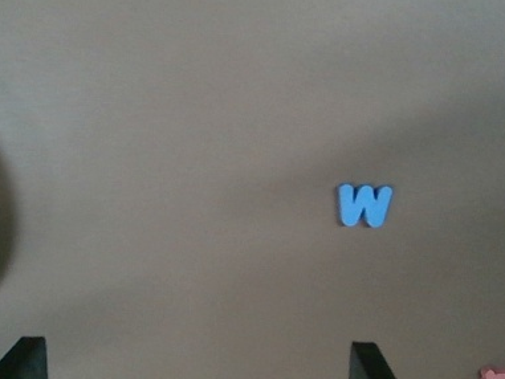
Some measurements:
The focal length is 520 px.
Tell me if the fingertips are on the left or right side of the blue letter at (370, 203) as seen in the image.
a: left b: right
a

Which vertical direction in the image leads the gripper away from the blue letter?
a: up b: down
b

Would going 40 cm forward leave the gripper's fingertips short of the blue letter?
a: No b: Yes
a

